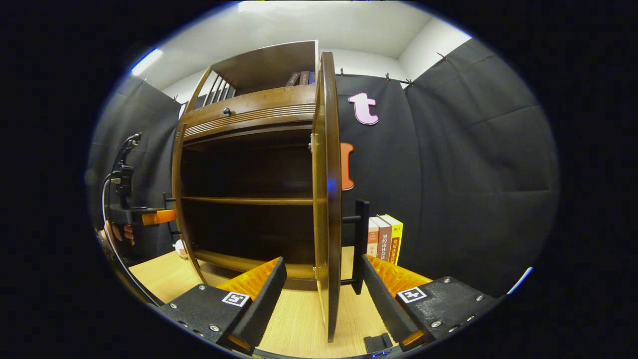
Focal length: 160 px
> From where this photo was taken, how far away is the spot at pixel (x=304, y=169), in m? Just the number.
0.737
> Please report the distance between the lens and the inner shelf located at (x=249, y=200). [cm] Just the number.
42.3
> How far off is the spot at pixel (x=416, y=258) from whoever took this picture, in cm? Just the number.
88.4
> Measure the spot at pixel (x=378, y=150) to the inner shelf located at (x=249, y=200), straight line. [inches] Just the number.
32.3
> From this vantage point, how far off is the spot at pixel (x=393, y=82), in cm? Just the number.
95.2
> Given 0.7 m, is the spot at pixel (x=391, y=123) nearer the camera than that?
No.
